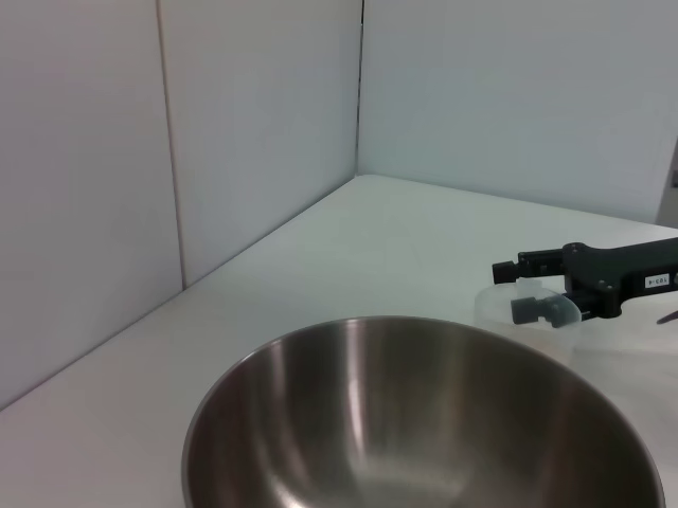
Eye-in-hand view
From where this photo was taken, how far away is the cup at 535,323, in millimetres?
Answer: 469mm.
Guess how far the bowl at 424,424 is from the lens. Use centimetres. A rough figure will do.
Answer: 42cm.
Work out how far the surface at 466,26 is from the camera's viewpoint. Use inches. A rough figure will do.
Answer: 31in.
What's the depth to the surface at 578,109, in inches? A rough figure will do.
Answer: 31in.
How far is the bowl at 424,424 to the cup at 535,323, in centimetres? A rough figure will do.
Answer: 12cm.
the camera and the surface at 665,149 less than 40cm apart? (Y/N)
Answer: N.
